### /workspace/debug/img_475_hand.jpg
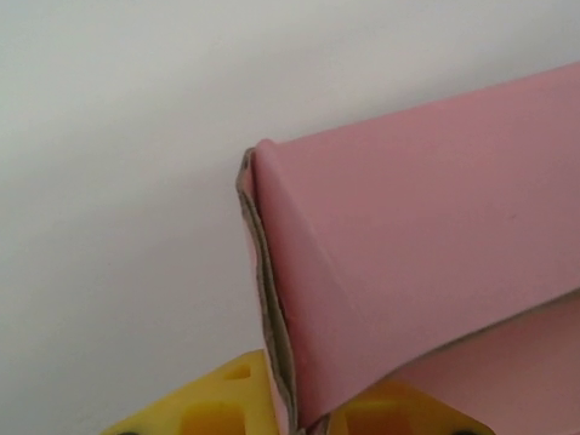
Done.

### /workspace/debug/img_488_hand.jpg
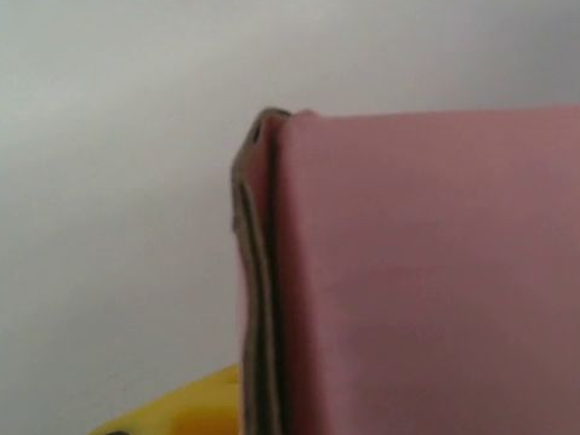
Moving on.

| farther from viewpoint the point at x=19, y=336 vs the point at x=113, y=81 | The point at x=113, y=81. |
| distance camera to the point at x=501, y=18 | 7.5 inches. |
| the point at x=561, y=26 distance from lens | 7.4 inches. |
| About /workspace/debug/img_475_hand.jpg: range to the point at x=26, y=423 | 5.6 inches. |
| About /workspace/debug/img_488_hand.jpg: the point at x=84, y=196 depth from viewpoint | 6.0 inches. |
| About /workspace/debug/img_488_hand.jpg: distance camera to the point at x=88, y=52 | 7.2 inches. |
